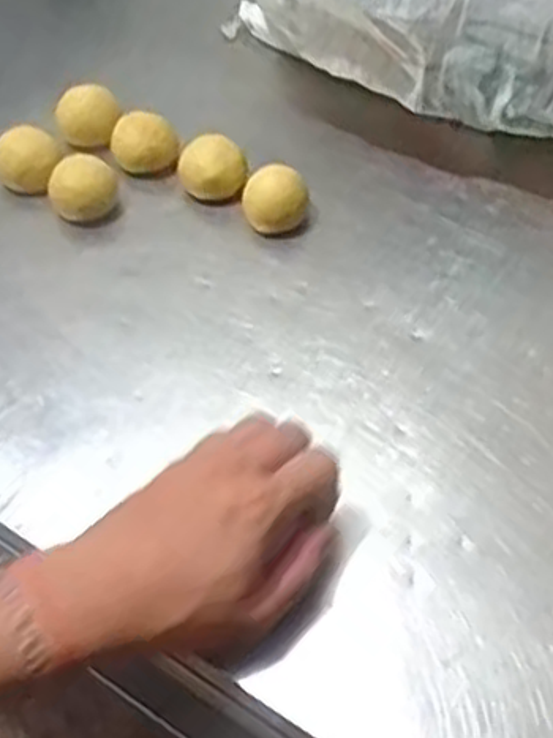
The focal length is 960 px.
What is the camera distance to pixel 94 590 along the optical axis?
16.08 inches

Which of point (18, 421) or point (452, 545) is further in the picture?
point (18, 421)

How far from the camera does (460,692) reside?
43.3 cm

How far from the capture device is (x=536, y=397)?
1.787 ft

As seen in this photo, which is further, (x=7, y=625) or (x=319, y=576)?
(x=319, y=576)

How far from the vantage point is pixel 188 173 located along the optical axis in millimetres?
669

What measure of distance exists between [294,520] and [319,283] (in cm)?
21.2

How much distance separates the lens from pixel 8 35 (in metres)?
0.81

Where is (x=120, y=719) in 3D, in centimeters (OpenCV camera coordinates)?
(-19.7, 44.2, 117.4)

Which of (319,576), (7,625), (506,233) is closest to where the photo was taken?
(7,625)

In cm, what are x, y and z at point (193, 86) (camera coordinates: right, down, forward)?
(-5.9, -20.2, 74.5)

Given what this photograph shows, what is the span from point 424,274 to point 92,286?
20.8cm

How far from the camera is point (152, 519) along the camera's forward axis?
0.44 m

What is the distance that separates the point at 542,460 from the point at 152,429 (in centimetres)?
21.8

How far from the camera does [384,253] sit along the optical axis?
2.084ft

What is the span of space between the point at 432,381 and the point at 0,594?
273mm

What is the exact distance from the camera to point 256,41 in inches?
31.31

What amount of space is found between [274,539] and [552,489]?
0.540ft

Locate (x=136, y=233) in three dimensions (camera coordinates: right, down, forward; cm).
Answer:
(-9.1, -8.7, 65.9)

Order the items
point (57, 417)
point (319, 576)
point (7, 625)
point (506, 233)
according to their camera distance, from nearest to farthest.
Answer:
point (7, 625), point (319, 576), point (57, 417), point (506, 233)

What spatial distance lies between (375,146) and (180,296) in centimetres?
20.8

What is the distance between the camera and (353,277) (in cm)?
62.0
